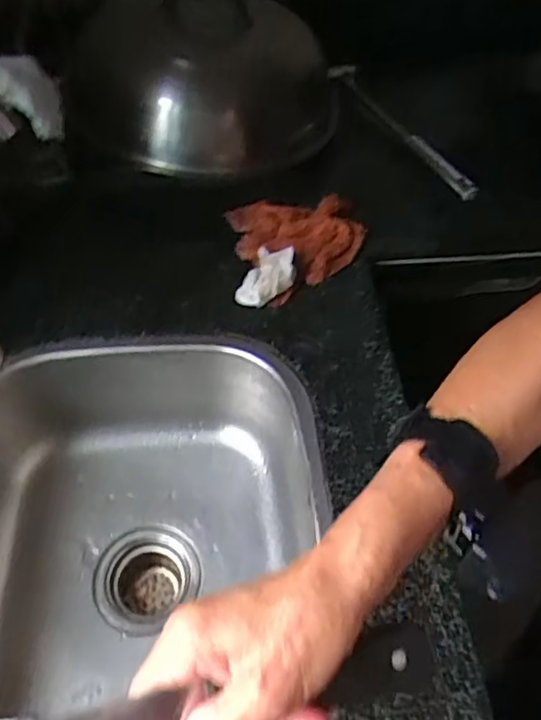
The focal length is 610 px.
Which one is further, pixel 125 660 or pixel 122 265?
pixel 122 265

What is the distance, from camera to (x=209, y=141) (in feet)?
2.47

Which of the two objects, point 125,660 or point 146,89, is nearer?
point 125,660

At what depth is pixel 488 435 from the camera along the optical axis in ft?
1.12

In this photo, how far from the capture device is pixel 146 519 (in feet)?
2.27

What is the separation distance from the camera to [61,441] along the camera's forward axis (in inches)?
27.79

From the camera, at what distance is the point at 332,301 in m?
0.67

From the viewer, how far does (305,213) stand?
717 millimetres

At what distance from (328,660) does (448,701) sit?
22.3 centimetres

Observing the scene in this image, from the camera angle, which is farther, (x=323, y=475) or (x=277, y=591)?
(x=323, y=475)

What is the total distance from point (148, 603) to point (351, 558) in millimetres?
478

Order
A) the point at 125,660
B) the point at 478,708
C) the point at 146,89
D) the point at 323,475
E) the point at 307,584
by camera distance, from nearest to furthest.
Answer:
the point at 307,584
the point at 478,708
the point at 323,475
the point at 125,660
the point at 146,89

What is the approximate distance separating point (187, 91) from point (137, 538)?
0.50 meters

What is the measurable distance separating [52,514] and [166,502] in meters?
0.12

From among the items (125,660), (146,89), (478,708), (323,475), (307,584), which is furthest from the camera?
(146,89)

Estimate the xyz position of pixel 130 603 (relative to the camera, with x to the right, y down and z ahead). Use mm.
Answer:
(-160, 279, 699)

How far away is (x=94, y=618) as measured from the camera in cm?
62.4

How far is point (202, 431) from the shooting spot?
0.74 metres

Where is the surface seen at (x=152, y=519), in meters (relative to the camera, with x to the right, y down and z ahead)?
(-0.134, 0.182, 0.695)

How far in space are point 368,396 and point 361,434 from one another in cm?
4.3

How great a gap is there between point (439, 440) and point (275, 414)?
1.116 feet

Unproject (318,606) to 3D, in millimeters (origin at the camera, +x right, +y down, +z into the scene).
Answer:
(22, 111, 278)

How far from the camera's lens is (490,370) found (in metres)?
0.37
